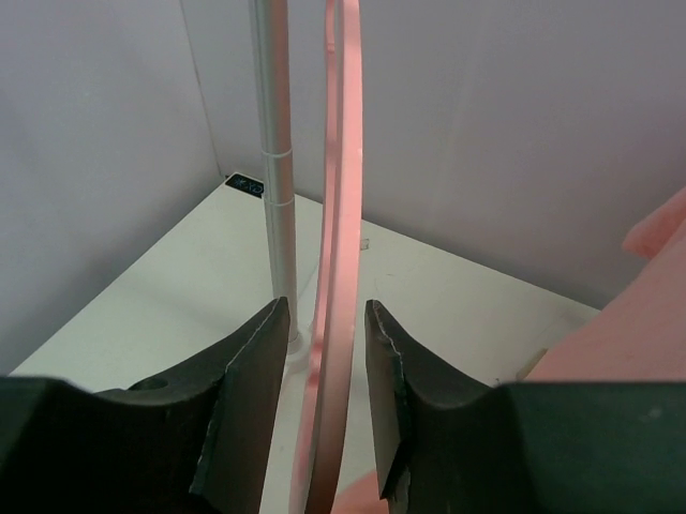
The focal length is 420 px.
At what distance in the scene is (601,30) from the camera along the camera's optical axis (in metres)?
0.374

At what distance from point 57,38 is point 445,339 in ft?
1.778

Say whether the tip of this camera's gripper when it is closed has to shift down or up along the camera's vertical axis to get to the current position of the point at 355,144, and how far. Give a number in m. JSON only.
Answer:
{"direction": "up", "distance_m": 0.046}

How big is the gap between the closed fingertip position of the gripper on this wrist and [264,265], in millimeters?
462

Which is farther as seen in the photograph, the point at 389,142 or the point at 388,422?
the point at 389,142

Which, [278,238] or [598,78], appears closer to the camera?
[278,238]

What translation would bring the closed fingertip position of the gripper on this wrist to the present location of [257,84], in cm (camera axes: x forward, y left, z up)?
(9.0, 4.3, 11.9)

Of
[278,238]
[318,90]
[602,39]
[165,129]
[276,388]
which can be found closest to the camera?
[276,388]

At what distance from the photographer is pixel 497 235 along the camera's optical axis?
0.586 meters

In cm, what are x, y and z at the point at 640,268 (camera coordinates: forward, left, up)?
(52.6, -37.6, -0.6)

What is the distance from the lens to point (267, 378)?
11.1 cm

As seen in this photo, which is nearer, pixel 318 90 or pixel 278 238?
pixel 278 238

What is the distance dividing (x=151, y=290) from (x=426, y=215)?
0.398 m

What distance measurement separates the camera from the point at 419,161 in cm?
55.7

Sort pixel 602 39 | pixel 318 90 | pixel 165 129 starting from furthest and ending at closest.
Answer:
pixel 165 129 → pixel 318 90 → pixel 602 39

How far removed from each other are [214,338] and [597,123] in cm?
49.2

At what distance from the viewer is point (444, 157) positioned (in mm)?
537

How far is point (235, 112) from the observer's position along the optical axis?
2.096 ft

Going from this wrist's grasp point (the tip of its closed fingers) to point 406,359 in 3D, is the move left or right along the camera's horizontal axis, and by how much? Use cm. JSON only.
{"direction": "right", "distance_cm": 2.0}

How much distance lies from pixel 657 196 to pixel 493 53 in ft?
0.786

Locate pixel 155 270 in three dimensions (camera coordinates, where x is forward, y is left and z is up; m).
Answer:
(0.584, 0.262, -0.010)

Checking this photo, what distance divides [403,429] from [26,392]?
0.046 metres

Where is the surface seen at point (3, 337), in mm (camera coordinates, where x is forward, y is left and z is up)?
(491, 402, -88)

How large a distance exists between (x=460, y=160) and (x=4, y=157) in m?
0.502

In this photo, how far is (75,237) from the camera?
0.527 meters

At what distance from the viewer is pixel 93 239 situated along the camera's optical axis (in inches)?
21.81

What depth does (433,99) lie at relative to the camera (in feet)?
1.601
